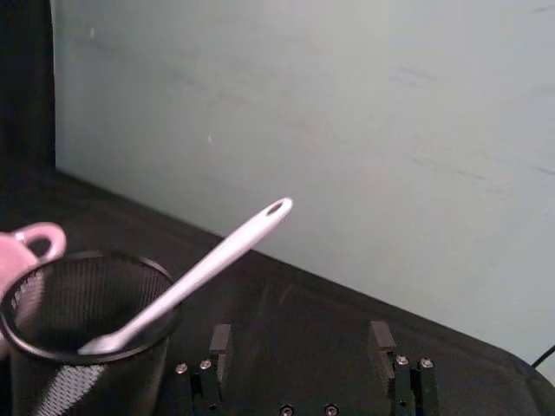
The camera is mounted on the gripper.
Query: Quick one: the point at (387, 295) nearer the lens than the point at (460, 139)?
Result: No.
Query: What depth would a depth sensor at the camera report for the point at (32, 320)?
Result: Approximately 19.9 cm.
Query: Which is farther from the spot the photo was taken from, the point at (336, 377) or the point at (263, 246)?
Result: The point at (263, 246).
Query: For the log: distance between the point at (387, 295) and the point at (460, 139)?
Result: Approximately 36.9 cm.
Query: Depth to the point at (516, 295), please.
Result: Approximately 70.0 cm.
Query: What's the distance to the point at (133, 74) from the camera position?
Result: Approximately 76.6 cm.
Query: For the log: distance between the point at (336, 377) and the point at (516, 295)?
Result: Approximately 58.4 cm.
